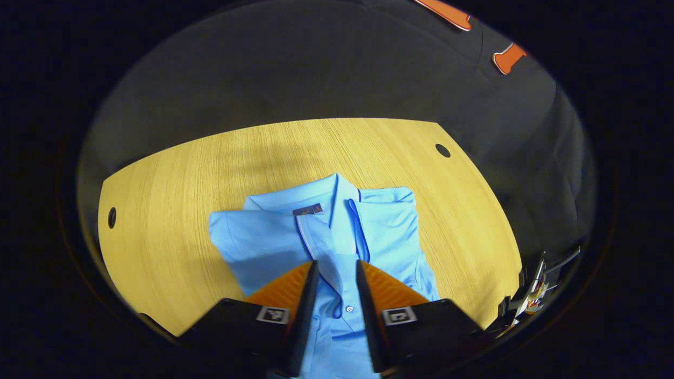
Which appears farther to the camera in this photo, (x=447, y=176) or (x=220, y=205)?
(x=447, y=176)

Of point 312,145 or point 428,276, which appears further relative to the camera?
point 312,145

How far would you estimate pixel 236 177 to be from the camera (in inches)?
9.86

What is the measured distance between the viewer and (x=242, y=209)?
224mm

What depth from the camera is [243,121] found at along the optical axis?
279mm

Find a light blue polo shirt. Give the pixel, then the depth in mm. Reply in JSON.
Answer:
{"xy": [273, 237], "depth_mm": 196}

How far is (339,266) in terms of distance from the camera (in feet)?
0.642

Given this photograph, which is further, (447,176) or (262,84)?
(447,176)

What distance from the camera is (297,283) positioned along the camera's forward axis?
0.104 meters

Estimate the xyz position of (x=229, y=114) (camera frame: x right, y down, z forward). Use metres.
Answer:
(-0.199, -0.159, 0.245)

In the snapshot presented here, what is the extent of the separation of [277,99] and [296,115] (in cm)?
6.9

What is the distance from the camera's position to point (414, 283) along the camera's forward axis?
0.190 meters

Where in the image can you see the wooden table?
(170, 199)

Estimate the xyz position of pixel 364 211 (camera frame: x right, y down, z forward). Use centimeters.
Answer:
(4.0, 3.6, 24.6)

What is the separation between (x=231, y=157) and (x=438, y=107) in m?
0.543

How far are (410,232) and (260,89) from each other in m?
0.356

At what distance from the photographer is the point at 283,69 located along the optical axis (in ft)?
0.638

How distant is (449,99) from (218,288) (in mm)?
686

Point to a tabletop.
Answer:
(111, 216)

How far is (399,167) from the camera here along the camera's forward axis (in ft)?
1.087
